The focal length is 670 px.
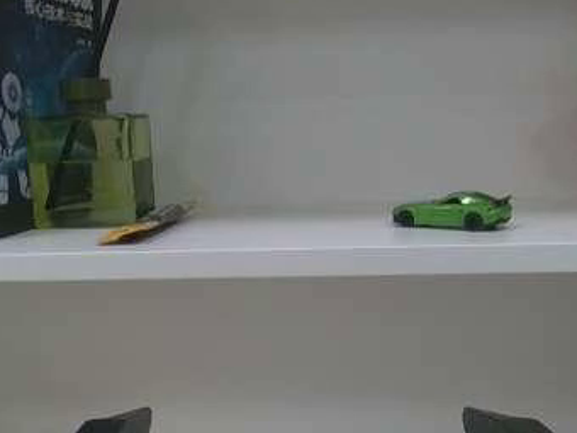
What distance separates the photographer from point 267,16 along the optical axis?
2.056 feet

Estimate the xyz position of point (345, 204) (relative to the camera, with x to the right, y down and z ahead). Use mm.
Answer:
(54, -10, 641)

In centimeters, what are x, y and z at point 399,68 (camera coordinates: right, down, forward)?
(10.1, -13.4, 62.5)

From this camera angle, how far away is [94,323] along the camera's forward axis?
675mm

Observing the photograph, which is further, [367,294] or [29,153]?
[367,294]

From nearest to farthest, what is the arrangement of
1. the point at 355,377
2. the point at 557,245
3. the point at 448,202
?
the point at 557,245 → the point at 448,202 → the point at 355,377

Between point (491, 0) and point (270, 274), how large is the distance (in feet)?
1.175

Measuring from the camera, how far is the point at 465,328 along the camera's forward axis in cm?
65.3

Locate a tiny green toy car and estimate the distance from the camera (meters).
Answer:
(453, 211), 0.457 meters

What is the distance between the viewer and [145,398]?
26.87 inches

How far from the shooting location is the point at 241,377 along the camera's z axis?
67.3 cm

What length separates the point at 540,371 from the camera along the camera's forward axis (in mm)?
654

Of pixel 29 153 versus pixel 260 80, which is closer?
pixel 29 153

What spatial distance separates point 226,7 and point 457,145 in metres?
0.248

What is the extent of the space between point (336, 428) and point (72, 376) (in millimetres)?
281

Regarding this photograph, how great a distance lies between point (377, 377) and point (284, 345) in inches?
3.91

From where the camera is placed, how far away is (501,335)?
65.2 cm

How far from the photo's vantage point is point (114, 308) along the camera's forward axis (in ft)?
2.205
